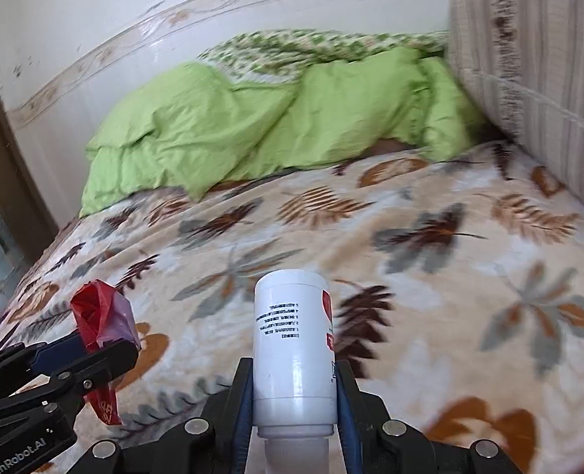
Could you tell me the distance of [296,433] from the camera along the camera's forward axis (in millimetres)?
85

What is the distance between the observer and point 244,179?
2.338 ft

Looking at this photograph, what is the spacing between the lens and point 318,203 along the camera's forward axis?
525 millimetres

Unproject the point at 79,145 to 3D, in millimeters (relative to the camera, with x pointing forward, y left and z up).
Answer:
(1018, 850, 407)

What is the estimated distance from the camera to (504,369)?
0.20 meters

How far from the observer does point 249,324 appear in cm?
31.6

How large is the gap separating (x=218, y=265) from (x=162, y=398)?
0.22 metres

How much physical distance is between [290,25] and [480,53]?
606mm

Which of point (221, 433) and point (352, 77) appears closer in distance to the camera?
point (221, 433)

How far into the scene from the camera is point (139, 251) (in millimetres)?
517

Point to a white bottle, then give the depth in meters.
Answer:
[292,351], 0.097 meters

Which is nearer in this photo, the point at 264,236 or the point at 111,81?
the point at 264,236

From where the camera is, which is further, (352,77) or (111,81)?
(111,81)

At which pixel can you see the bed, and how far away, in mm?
(399,291), 308 mm

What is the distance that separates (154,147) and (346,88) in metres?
0.48

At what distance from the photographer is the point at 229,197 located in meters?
0.64

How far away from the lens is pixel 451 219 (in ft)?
1.31

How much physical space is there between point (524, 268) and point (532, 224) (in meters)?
0.11

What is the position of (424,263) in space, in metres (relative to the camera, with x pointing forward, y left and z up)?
(0.337, -0.153, -0.027)
